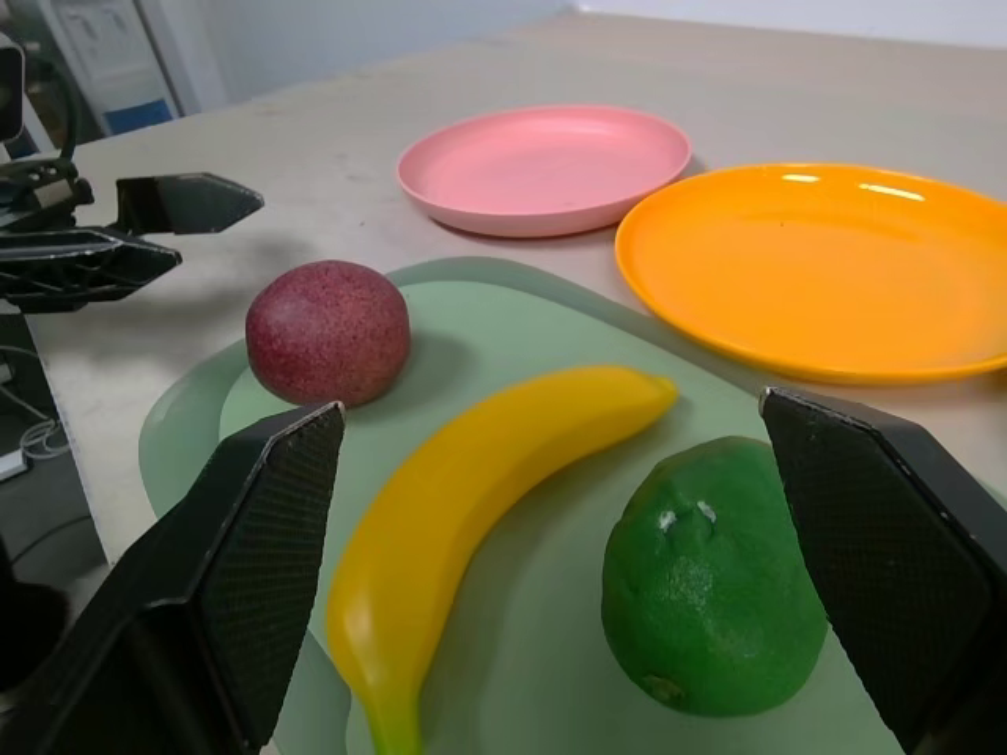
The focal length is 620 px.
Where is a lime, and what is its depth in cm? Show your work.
Pixel: (710, 579)
Edges: (661, 461), (745, 715)
Size in the image = sqrt((745 - 661)^2 + (715 - 461)^2) = 268 px
Real size: about 6.0 cm
Distance from the camera = focal length * real size / size in the image = 620 * 6.0 / 268 = 13.9 cm
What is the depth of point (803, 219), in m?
0.334
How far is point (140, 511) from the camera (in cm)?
23.4
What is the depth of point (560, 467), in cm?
22.1
